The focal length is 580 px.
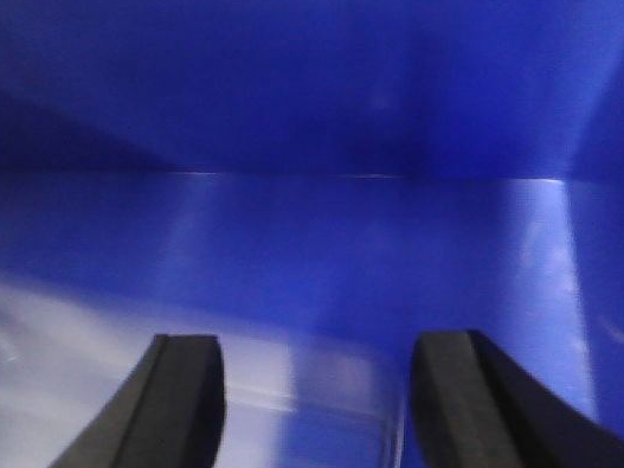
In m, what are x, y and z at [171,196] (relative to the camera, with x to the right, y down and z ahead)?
(-0.094, -0.026, 0.391)

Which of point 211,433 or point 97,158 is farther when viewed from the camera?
point 97,158

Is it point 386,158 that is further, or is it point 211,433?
point 386,158

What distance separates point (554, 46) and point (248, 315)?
0.204 m

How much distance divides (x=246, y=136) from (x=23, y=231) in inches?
7.11

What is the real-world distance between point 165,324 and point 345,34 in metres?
0.187

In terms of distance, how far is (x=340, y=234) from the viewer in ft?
1.144

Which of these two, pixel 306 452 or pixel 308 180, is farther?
pixel 308 180

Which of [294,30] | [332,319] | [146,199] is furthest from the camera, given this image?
[146,199]

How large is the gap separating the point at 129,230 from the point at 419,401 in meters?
0.292

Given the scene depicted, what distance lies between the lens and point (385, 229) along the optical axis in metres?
0.345

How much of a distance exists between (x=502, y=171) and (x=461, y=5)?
0.127 m

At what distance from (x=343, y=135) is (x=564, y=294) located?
0.469 feet

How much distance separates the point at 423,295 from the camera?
0.319 m

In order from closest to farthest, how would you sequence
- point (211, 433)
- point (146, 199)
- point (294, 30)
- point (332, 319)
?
1. point (211, 433)
2. point (294, 30)
3. point (332, 319)
4. point (146, 199)

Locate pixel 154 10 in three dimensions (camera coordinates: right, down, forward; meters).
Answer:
(-0.072, -0.103, 0.265)

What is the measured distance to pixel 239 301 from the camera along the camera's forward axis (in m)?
0.336

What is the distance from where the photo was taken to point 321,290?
0.330 metres

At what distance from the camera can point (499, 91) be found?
28.1 cm

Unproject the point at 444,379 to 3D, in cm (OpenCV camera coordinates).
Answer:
(2.6, 2.8, 11.5)

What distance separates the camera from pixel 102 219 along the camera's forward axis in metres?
0.394

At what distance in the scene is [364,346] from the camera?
0.306 m

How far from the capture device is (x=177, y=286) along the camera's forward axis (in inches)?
14.91
